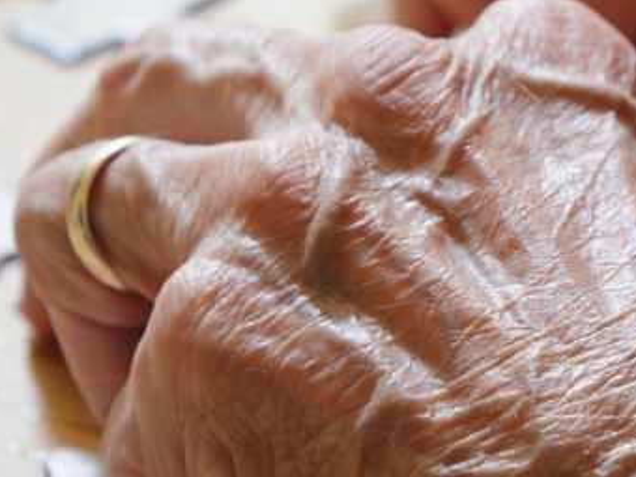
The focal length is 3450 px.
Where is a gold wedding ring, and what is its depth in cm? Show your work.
Position in the image: (83, 216)
Endpoints: (94, 279), (96, 143)
Apparent span = √((96 - 94)² + (279 - 143)²) = 136 px
True span ≈ 1.7 cm
Depth = focal length × true span / apparent span = 3450 × 1.7 / 136 = 43.1 cm
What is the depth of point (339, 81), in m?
0.417
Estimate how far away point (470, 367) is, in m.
0.388
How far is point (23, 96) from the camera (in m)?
0.508
